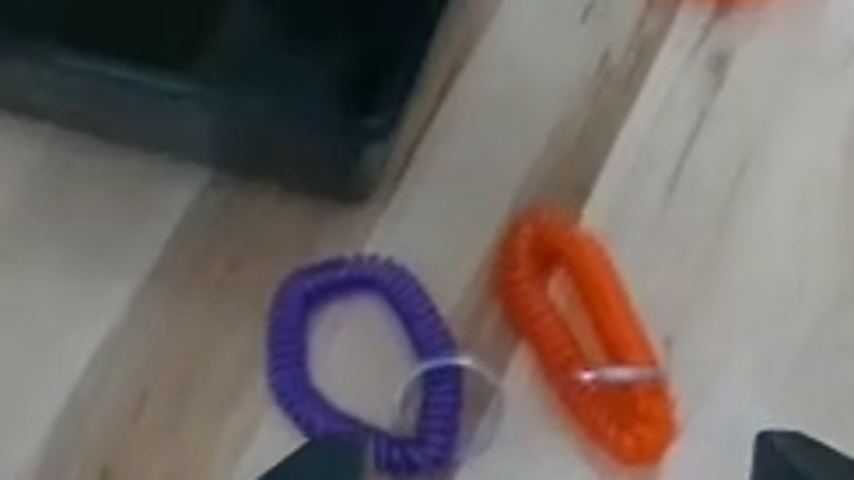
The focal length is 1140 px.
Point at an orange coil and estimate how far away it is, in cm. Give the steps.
Position in the image: (610, 387)
Opposite edges: (521, 214), (647, 465)
Span in pixels = √((647 − 521)² + (465 − 214)²) = 281 px
Actual span ≈ 6.5 cm
Distance = focal length × actual span ÷ span in pixels = 1140 × 6.5 ÷ 281 = 26.4 cm
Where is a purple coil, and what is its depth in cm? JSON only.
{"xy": [411, 457], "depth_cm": 24.1}
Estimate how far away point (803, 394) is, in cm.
25.2
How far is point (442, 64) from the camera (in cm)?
29.5
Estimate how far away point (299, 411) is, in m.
0.25
